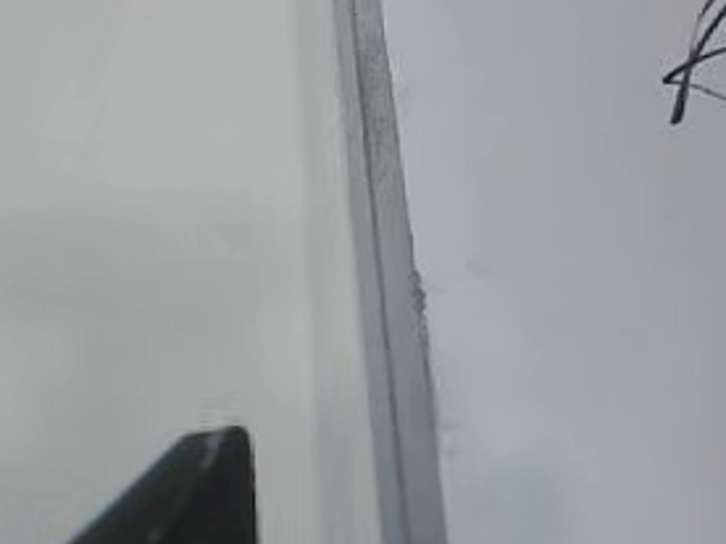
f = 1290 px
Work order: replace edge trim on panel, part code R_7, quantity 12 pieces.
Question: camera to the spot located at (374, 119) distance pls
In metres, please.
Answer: Approximately 0.369 m.

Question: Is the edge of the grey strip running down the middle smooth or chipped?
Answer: It is chipped and rough partway down its right side.

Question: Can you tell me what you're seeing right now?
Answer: I see pale, flat surfaces on either side of a long grey strip, with a dark tip at the lower left and some black lines at the upper right.

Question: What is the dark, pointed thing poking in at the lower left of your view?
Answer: probably a gripper finger

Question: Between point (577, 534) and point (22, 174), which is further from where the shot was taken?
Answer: My answer is point (22, 174).

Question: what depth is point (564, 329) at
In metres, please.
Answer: That's 0.325 m.

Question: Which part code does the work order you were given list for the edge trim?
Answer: R_7

